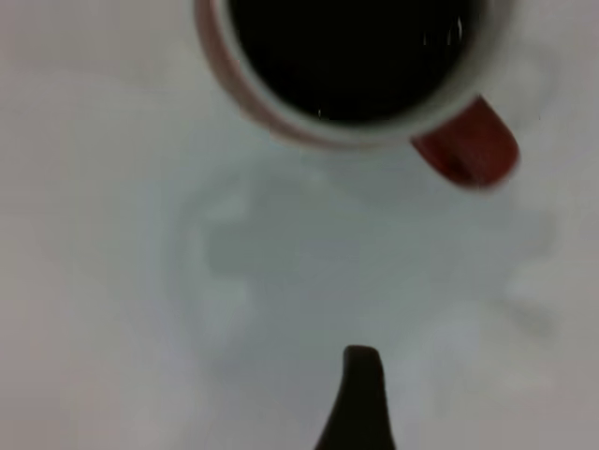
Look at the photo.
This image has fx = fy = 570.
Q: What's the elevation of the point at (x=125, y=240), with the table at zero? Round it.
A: 0 centimetres.
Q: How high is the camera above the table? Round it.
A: 26 centimetres.
